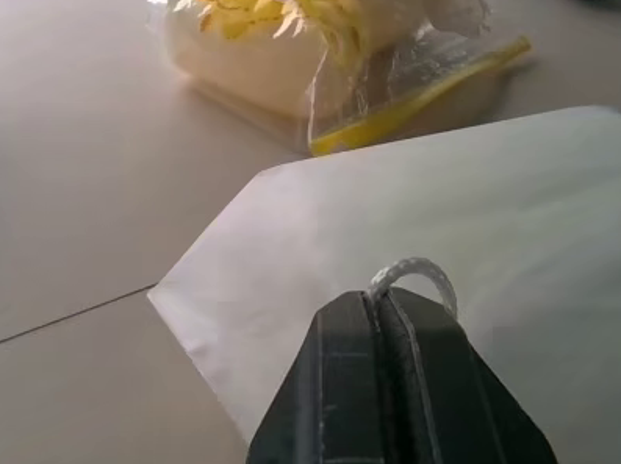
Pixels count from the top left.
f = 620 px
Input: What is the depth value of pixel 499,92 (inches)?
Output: 12.7 in
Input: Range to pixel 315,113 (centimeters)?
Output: 28.0 cm
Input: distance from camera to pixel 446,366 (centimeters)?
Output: 6.8 cm
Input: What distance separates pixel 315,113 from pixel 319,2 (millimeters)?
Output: 52 mm
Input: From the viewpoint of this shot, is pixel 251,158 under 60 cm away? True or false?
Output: true
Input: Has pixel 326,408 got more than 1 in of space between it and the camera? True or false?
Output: true
